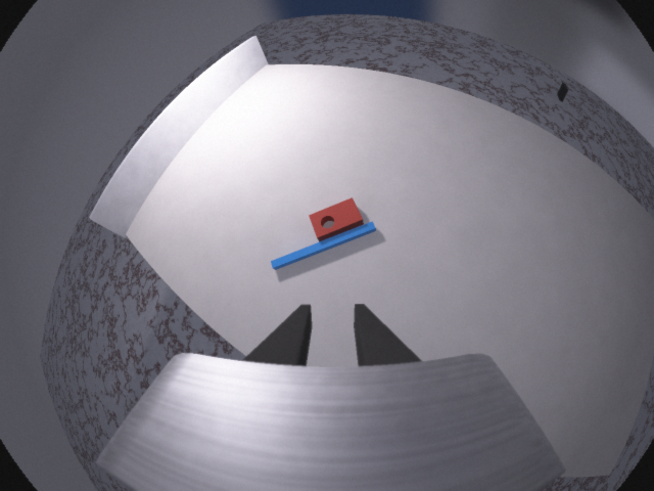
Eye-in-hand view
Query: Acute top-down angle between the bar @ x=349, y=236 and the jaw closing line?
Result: About 19°
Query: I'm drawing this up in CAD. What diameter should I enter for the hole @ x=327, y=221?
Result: About 2.5 cm
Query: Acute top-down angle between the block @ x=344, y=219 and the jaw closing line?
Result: About 20°
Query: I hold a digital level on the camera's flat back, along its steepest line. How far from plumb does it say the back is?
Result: About 67°
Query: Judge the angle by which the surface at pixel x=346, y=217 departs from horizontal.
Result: About 0°
